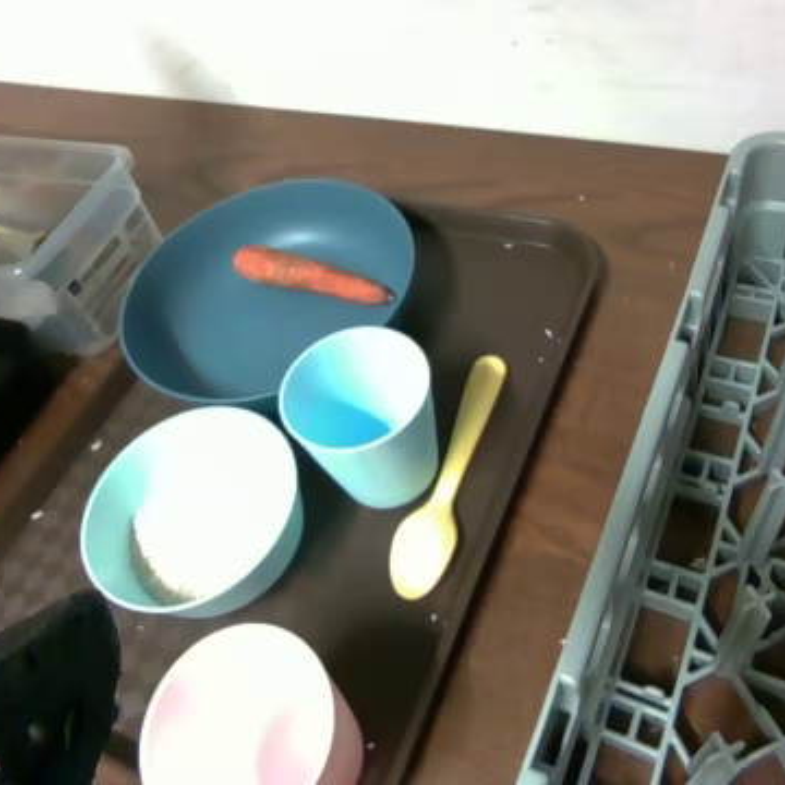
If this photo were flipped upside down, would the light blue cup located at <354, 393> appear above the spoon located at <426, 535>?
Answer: No.
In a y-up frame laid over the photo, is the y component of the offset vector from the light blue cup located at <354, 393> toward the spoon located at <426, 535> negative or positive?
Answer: Negative.
